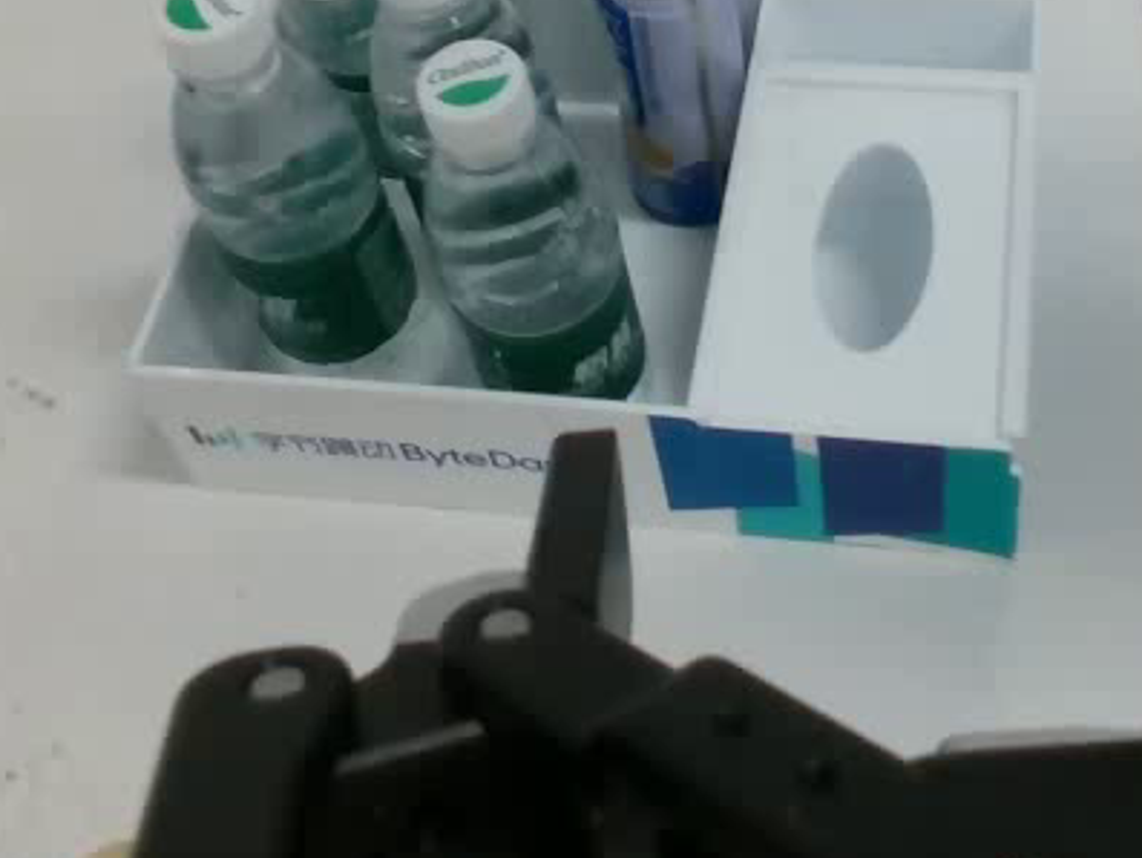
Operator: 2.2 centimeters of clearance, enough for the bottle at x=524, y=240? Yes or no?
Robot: No.
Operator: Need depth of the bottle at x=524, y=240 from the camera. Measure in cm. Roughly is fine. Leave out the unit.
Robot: 52
